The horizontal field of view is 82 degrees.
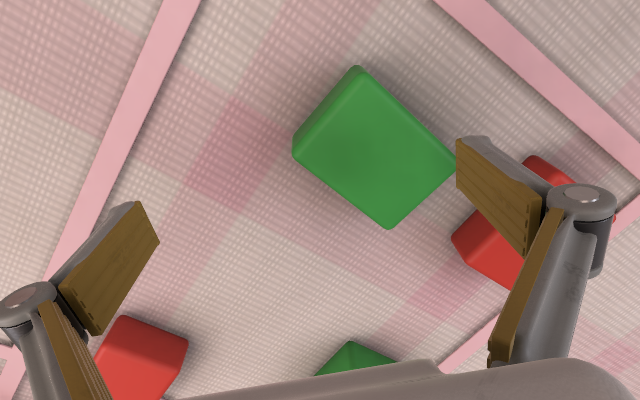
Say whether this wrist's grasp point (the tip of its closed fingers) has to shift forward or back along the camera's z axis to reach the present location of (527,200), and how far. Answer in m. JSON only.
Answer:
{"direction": "back", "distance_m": 0.058}

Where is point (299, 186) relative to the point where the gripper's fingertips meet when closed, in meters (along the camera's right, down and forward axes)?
(-0.004, -0.005, 0.073)

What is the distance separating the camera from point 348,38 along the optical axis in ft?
0.670

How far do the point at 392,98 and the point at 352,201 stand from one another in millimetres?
61

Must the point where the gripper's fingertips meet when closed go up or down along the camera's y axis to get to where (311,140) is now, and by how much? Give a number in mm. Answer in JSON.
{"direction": "up", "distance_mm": 28}

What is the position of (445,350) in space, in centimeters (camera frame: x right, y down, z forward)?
(11.1, 13.4, 32.7)

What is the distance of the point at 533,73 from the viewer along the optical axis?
0.701 feet

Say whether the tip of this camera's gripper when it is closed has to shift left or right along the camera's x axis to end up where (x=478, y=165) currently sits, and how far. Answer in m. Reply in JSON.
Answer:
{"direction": "right", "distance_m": 0.071}

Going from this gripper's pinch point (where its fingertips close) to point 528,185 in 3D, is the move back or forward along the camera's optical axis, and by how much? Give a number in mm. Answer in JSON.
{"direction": "back", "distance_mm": 53}

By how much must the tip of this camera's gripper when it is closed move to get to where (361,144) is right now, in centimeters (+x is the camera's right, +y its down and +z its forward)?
(3.1, -2.6, 2.5)

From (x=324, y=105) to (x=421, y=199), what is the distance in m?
0.078

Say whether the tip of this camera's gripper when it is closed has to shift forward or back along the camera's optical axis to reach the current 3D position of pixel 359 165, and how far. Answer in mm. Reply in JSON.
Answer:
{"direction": "forward", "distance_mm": 31}

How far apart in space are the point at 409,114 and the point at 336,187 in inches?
2.19

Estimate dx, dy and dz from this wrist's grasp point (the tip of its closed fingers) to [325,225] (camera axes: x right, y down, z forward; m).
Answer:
(0.013, 0.022, 0.088)

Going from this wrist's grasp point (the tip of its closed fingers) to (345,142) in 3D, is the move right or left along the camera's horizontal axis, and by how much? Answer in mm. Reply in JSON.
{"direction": "right", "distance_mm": 23}

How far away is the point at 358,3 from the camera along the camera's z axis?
19.6 centimetres

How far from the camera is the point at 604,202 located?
102 millimetres

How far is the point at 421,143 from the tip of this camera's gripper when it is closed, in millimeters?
74

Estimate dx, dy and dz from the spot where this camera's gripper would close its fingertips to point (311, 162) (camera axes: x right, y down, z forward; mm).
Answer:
(5, -17, 29)

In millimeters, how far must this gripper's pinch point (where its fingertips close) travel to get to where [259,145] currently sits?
72
